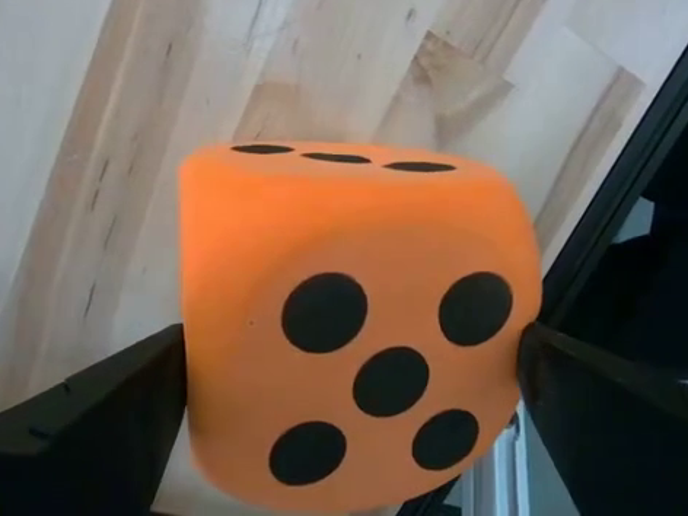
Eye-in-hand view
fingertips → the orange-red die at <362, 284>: 2.5 cm.
